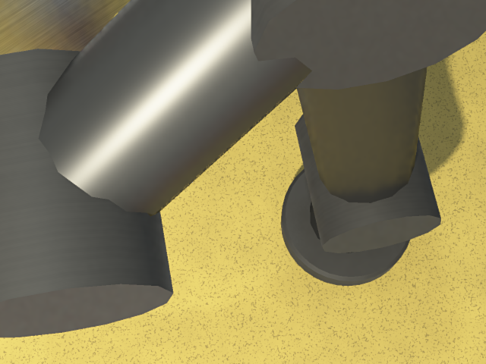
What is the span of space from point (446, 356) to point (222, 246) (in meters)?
0.27

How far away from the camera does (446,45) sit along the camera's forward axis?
0.36m

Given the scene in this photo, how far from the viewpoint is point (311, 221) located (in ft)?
2.80

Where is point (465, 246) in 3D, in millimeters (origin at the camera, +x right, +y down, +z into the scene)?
(248, 73, 892)

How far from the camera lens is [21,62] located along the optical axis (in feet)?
1.25

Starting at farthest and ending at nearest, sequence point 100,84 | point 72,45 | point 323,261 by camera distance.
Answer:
point 323,261 → point 72,45 → point 100,84

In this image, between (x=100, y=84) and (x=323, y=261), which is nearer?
(x=100, y=84)

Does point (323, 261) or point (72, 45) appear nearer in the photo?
point (72, 45)

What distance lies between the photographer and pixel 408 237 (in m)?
0.75

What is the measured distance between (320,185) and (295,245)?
0.17 m

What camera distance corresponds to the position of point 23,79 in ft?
1.24

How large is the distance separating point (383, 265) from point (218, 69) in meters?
0.55

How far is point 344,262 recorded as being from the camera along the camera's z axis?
0.85 meters

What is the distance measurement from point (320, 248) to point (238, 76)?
53.0 cm

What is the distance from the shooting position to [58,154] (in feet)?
1.20

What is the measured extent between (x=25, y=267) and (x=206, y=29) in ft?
0.43

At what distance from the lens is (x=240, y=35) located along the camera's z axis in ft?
1.11

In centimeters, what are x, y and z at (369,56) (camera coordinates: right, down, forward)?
(5.7, -5.7, 36.1)

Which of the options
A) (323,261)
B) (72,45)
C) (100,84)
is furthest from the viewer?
(323,261)

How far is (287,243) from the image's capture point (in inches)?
34.28

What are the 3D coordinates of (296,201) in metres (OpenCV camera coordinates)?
(0.059, 0.021, 0.873)

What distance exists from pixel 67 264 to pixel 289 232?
1.728 feet
